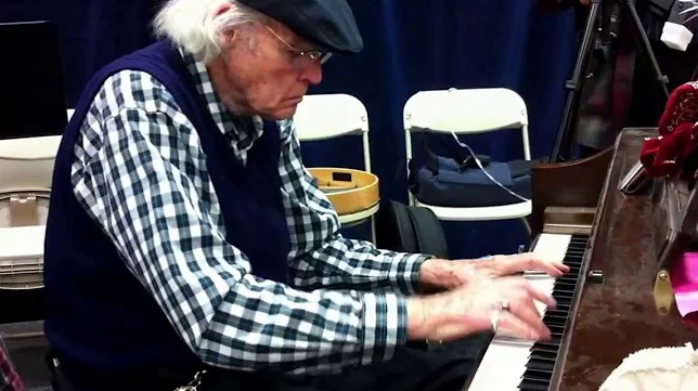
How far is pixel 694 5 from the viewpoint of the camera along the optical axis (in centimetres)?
221

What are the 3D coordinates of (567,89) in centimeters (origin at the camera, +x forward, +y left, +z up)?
(258, -62, 30)

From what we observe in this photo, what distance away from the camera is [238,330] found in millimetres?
1065

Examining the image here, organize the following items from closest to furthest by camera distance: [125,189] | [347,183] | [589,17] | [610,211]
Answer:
1. [125,189]
2. [610,211]
3. [589,17]
4. [347,183]

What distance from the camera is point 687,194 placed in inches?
46.3

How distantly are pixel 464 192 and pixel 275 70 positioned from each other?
1.69 m

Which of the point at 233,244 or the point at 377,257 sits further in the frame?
the point at 377,257

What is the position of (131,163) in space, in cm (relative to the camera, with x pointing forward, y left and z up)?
(108, 26, 4)

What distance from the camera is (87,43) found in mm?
3184

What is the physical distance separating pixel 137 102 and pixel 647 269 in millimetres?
653

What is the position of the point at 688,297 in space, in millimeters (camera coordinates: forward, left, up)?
(952, -355, -106)

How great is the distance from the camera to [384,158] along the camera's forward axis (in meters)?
3.41

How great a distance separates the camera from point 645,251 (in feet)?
3.78

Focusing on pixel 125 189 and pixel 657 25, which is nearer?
pixel 125 189

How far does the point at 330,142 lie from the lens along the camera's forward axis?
3.37 m

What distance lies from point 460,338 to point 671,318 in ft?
0.85

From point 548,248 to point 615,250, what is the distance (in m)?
0.35

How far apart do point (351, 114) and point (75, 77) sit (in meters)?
1.00

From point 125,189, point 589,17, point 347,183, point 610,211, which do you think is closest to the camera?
point 125,189

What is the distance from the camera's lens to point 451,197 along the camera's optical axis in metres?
2.83

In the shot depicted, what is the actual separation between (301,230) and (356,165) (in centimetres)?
195

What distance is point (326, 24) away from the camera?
1.15 m

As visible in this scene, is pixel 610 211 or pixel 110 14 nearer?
pixel 610 211
